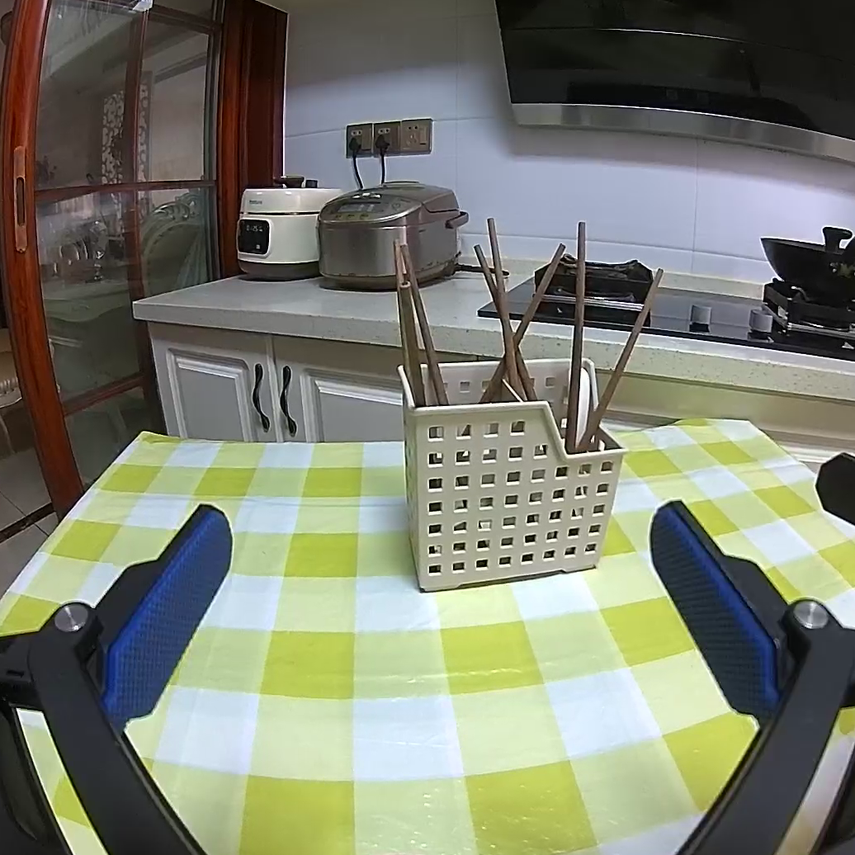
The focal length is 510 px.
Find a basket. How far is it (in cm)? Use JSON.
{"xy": [500, 503], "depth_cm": 32.7}
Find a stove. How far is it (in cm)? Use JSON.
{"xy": [789, 320], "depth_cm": 74.1}
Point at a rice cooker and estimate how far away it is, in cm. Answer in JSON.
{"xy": [280, 219], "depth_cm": 110.8}
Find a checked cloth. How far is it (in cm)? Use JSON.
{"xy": [546, 734], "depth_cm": 22.6}
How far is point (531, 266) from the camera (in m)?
1.23
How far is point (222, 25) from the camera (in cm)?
119.0
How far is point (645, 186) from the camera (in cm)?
109.7
